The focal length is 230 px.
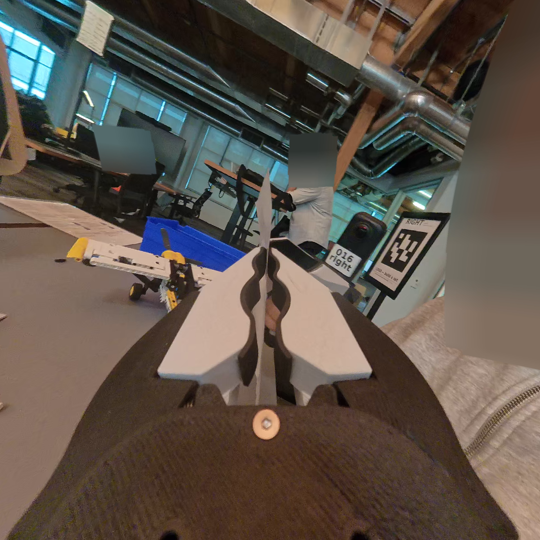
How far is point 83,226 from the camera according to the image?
0.62 m

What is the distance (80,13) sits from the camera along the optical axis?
416.3 centimetres

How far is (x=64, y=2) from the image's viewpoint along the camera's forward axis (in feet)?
12.79

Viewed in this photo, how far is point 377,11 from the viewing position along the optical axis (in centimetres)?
235.5

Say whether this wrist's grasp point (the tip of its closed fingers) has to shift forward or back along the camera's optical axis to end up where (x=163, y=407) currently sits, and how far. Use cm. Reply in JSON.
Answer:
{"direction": "back", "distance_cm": 9.6}

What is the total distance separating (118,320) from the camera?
0.34 m

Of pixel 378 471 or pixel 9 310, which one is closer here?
pixel 378 471

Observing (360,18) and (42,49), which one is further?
(42,49)

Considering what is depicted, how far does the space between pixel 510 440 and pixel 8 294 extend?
55.4cm

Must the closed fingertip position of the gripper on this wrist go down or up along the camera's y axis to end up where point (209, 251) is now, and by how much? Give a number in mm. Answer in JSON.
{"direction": "up", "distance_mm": 33}

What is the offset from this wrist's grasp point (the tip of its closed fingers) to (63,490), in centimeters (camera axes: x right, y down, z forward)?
(-4.0, 5.7, -10.9)

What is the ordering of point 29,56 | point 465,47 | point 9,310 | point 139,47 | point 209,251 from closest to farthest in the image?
point 9,310 < point 209,251 < point 465,47 < point 139,47 < point 29,56

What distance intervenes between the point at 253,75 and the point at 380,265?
465.0 centimetres

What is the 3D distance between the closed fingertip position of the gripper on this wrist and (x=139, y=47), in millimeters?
6775

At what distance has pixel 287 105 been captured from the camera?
13.500 ft

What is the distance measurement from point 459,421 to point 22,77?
852.6cm

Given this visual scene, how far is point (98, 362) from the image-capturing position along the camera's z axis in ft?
0.86

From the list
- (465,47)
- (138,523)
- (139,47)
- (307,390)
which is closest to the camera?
(138,523)

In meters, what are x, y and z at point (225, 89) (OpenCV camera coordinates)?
(-0.844, -3.414, 4.287)

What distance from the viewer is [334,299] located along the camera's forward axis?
0.300 ft

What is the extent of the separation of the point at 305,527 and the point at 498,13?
11.401 feet

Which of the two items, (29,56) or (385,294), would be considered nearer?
(385,294)

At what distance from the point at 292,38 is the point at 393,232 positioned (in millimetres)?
2413

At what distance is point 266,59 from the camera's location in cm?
343.9

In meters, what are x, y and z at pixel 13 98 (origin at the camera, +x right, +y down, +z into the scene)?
(-0.384, -0.256, 0.338)

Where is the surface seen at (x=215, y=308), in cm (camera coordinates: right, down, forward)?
(-2.1, 1.5, 8.6)
